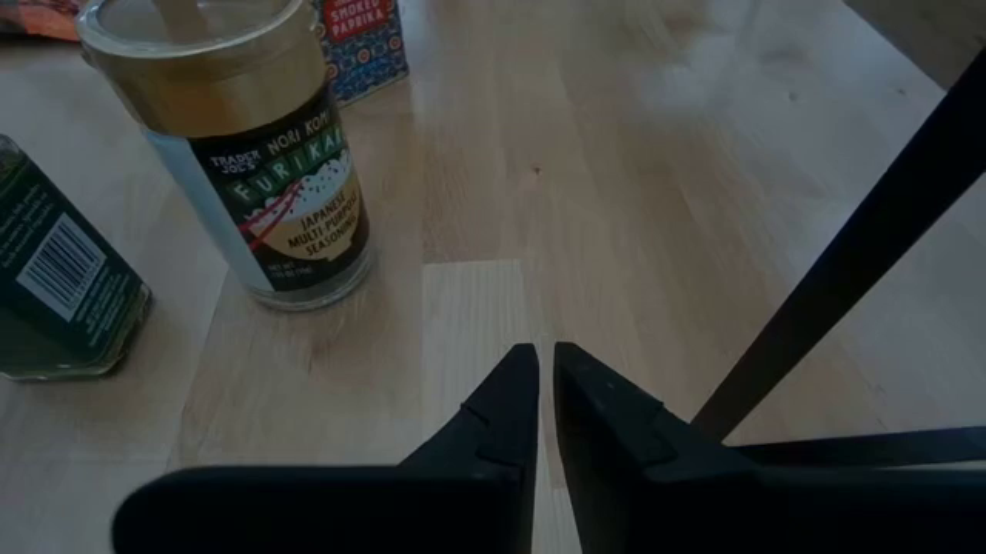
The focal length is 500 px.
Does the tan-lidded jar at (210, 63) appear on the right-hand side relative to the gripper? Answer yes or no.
no
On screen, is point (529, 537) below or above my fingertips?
below
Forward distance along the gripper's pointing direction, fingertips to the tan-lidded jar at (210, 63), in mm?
45
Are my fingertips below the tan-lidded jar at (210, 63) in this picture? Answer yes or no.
yes
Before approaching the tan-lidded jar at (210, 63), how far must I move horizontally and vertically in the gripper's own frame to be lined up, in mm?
85 to the left, 63 up
